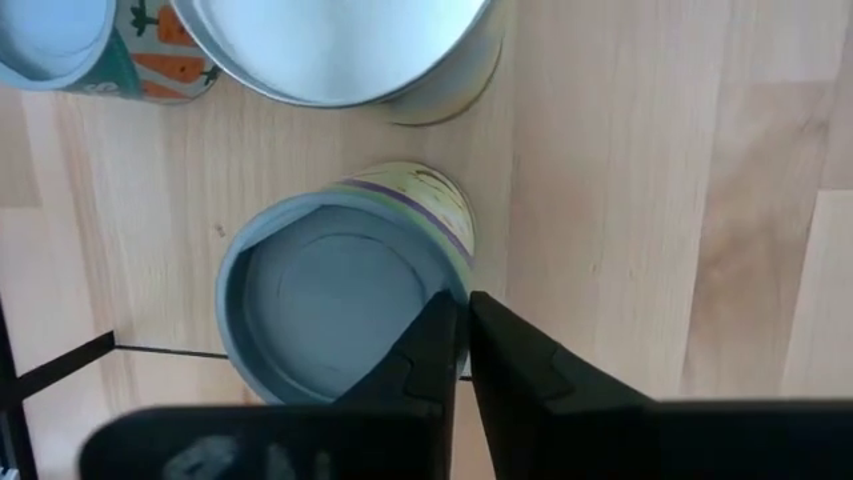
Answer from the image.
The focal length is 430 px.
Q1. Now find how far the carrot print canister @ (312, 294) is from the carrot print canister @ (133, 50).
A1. From the carrot print canister @ (133, 50) to the carrot print canister @ (312, 294) it is 104 mm.

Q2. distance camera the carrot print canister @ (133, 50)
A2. From the viewpoint of this photo, the carrot print canister @ (133, 50) is 139 mm away.

